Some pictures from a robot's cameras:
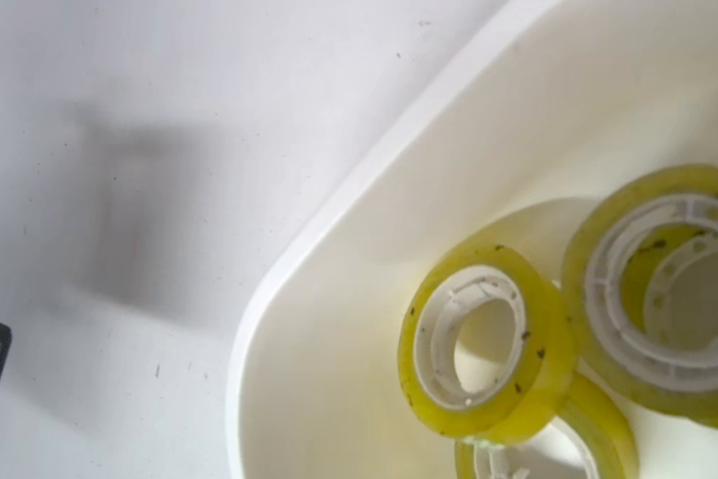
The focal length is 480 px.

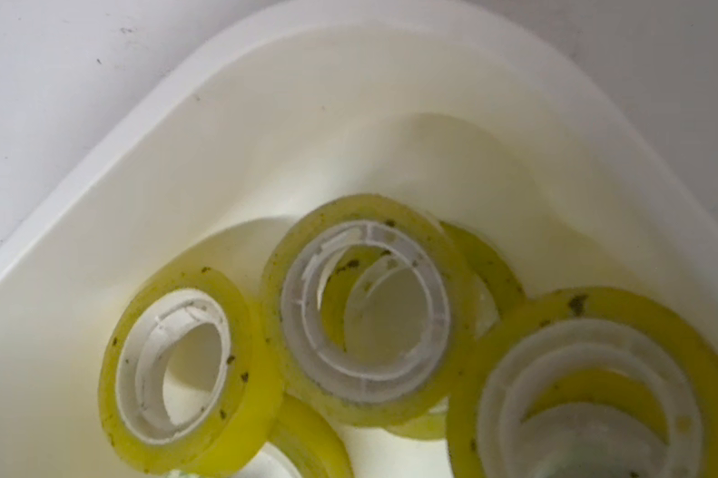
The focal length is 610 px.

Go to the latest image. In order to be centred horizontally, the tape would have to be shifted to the right.
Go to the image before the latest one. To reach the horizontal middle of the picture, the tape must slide left.
